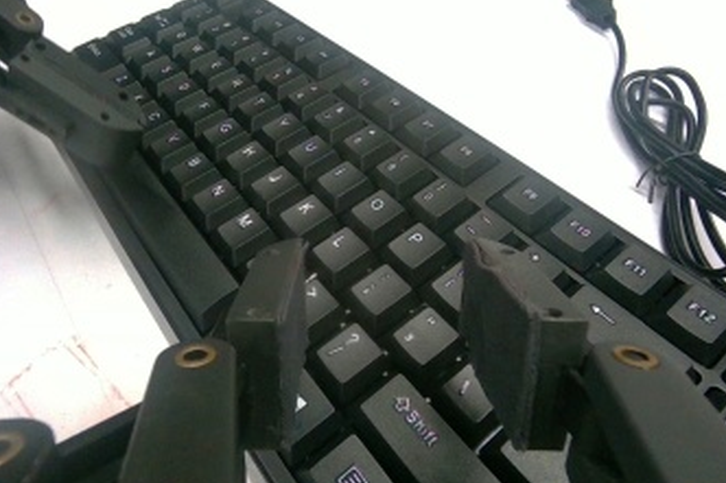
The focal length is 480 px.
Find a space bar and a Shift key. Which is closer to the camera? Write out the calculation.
Space bar: at (200, 278), depth ~ 14.9 cm
Shift key: at (418, 446), depth ~ 11.3 cm
Comparison: 11.3 < 14.9
Answer: Shift key
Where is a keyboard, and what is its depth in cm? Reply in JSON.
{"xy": [296, 147], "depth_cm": 17.7}
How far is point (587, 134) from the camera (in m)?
0.204
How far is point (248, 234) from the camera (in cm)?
15.6
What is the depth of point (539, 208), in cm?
15.0
